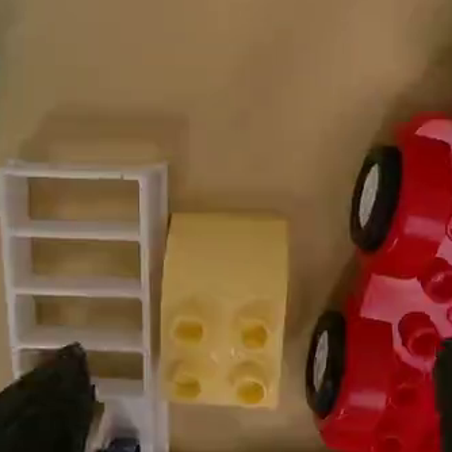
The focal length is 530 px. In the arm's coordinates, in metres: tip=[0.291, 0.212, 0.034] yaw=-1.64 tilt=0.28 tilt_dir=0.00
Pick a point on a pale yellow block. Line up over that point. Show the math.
Pale yellow block: at (225, 307)
Spot straight below the gripper: (267, 286)
Error right in the image ≈ -0.012 m
Error up in the image ≈ -0.006 m
Image right, in the arm's axes = (cos(yaw), sin(yaw)) = (cos(-1.64), sin(-1.64)) = (-0.069, -0.998)
Image up, in the arm's axes = (-sin(yaw), cos(yaw)) = (0.998, -0.069)
Move = error right × image right + error up × image up = -0.012 × (-0.069, -0.998) + (-0.006) × (0.998, -0.069) = (-0.005, 0.012) m
Target = tip + move = (0.291, 0.212) + (-0.005, 0.012) = (0.286, 0.224) m
Distance to move = √((-0.005)² + 0.012²) = 0.013 m
Lined up before moving (within 0.02 m)? 0.013 < 0.02, so yes
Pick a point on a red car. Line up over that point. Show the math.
Red car: at (447, 282)
Spot straight below the gripper: (267, 286)
Error right in the image ≈ 0.045 m
Error up in the image ≈ 0.000 m
Image right, in the arm's axes = (cos(yaw), sin(yaw)) = (cos(-1.64), sin(-1.64)) = (-0.069, -0.998)
Image up, in the arm's axes = (-sin(yaw), cos(yaw)) = (0.998, -0.069)
Move = error right × image right + error up × image up = 0.045 × (-0.069, -0.998) + 0.000 × (0.998, -0.069) = (-0.003, -0.045) m
Target = tip + move = (0.291, 0.212) + (-0.003, -0.045) = (0.288, 0.167) m
Distance to move = √((-0.003)² + (-0.045)²) = 0.045 m
Lined up before moving (within 0.02 m)? 0.045 ≥ 0.02, so no
